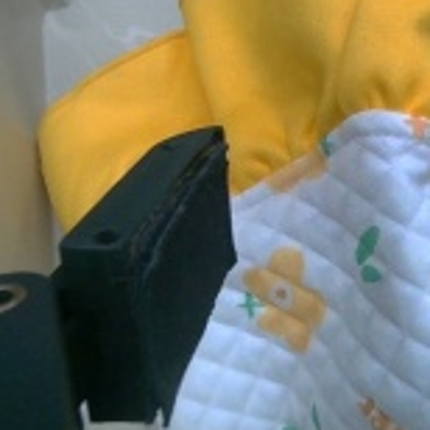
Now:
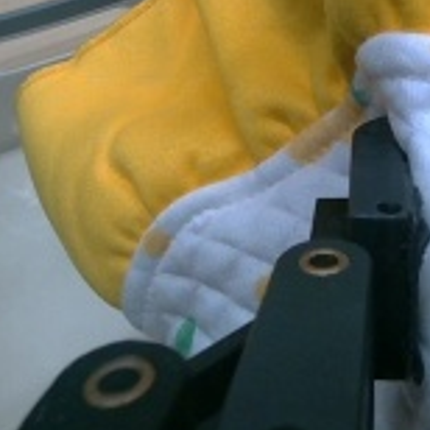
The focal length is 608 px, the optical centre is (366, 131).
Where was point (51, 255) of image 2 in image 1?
hidden
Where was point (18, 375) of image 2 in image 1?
hidden
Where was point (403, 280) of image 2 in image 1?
on the gripper
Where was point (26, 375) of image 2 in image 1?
hidden
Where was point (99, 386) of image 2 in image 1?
on the gripper
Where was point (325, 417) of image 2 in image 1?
on the gripper
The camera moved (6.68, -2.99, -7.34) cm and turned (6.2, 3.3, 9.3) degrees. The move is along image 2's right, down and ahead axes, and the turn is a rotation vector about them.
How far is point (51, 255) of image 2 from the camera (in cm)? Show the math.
Match in image 1: hidden, so can't triangulate
Depth by eye ~ 31.5 cm
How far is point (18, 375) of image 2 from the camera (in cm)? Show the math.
Match in image 1: hidden, so can't triangulate
Depth by eye ~ 28.1 cm
